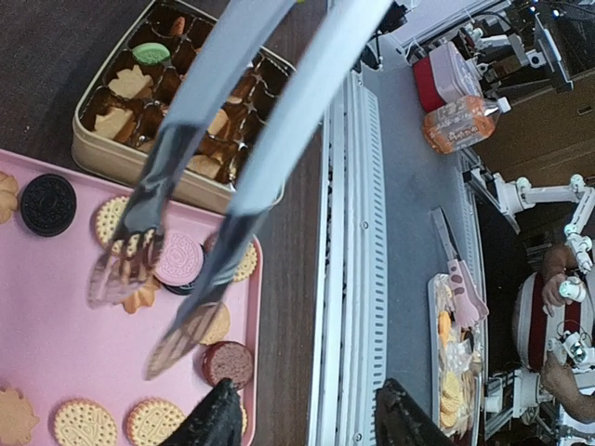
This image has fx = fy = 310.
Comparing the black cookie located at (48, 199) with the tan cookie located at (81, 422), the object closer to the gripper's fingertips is the tan cookie.
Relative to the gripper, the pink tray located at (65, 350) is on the left.
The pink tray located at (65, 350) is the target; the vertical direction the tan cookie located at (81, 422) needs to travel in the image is up.
